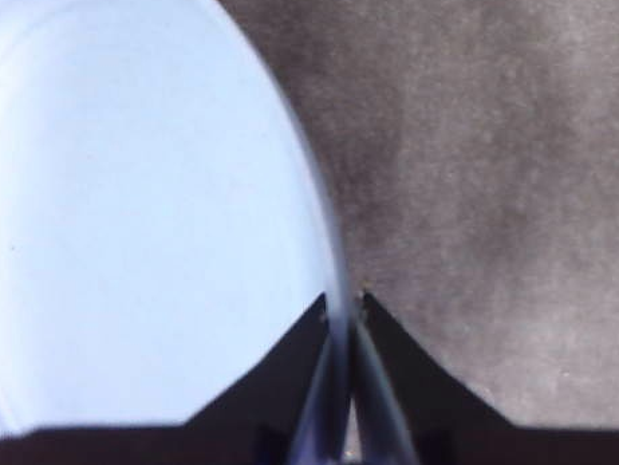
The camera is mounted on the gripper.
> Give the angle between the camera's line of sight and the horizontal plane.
About 58°
